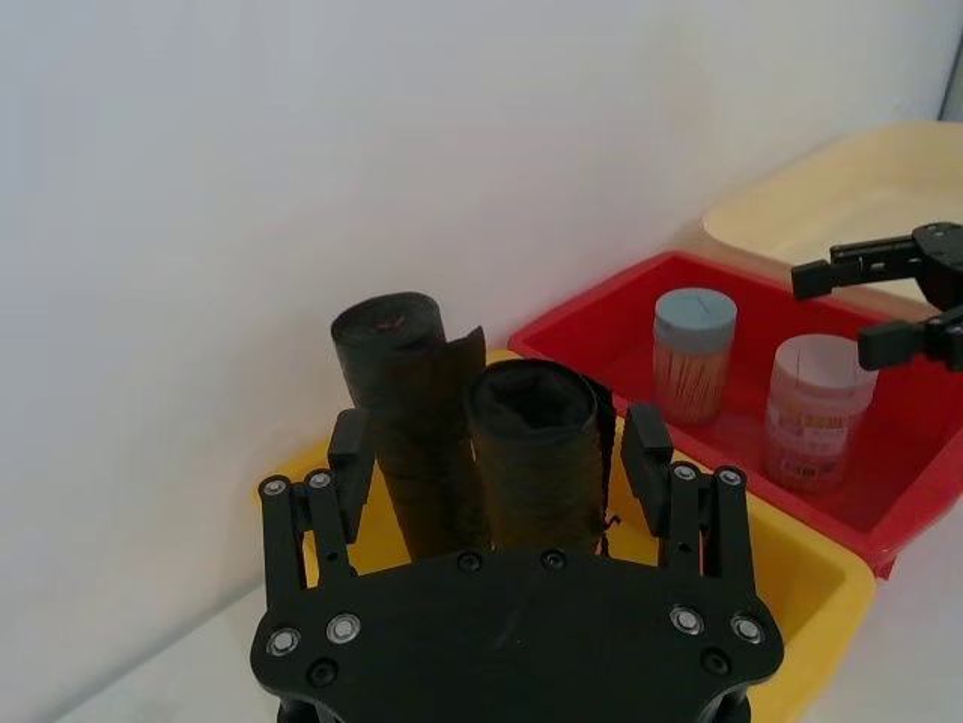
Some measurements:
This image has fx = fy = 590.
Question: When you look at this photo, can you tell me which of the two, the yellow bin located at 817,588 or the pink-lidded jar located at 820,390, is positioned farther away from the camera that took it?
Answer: the pink-lidded jar

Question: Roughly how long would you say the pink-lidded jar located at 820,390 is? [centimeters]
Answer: 8.9 cm

